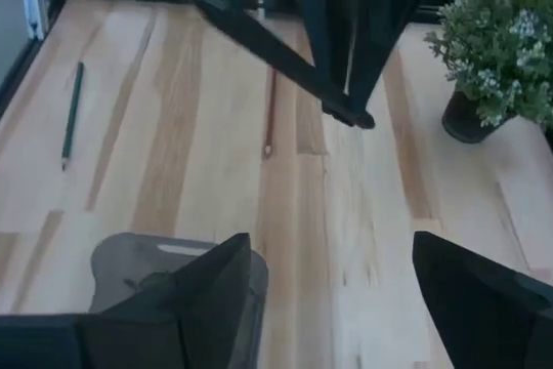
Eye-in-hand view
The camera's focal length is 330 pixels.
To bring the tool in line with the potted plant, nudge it right.
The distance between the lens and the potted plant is 0.283m.
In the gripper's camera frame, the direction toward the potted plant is up.
